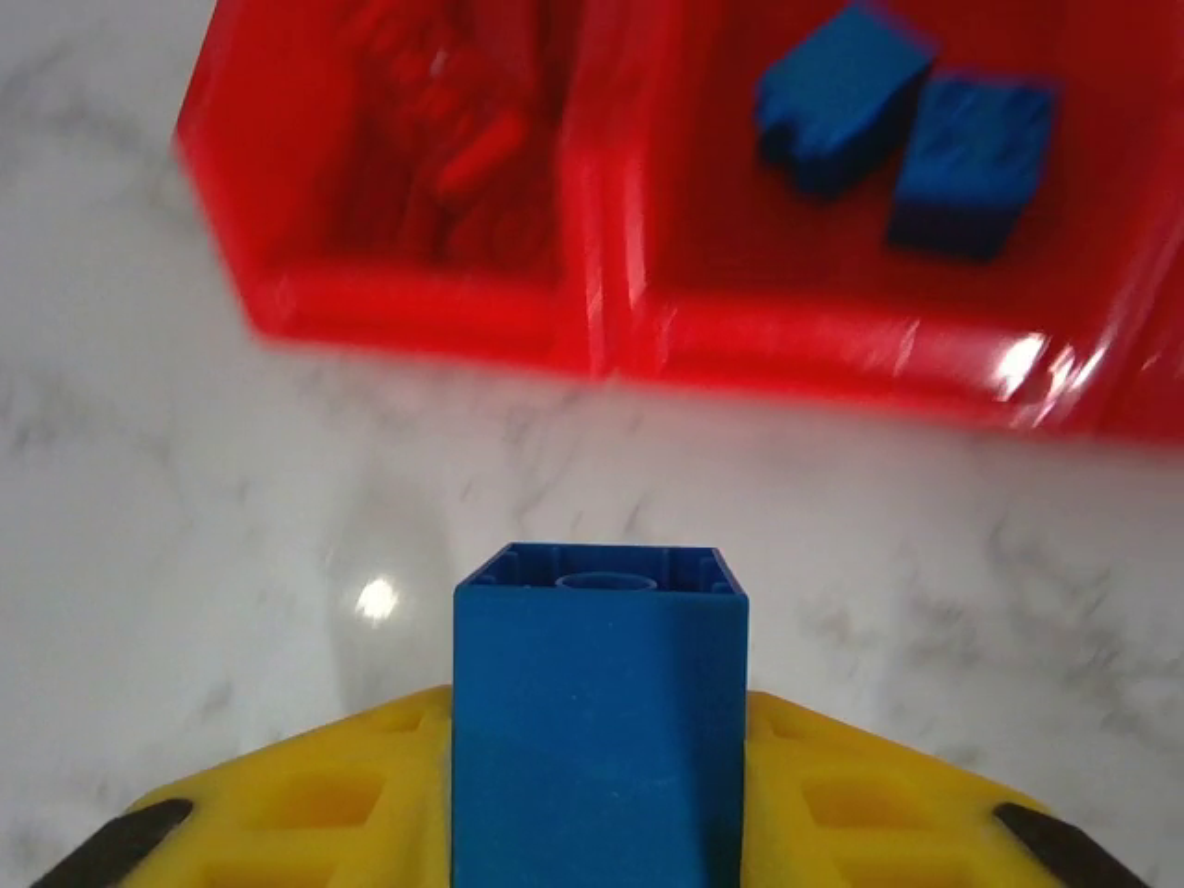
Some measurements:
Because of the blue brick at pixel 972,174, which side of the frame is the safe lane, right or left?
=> Left.
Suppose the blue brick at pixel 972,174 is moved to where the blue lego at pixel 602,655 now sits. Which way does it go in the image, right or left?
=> Left.
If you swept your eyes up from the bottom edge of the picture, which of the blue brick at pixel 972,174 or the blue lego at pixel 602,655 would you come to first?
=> The blue lego.
